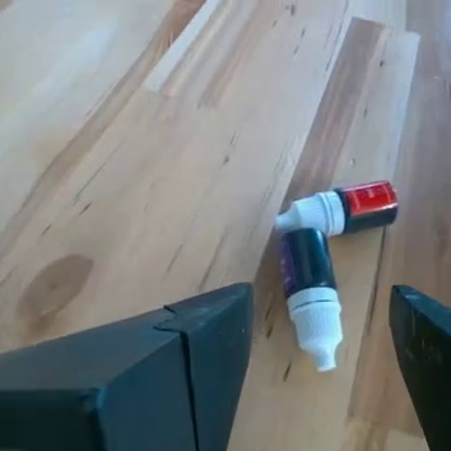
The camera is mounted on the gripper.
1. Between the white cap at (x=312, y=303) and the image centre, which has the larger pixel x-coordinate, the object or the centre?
The object.
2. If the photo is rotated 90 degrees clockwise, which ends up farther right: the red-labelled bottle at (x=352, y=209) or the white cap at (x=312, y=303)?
The red-labelled bottle.
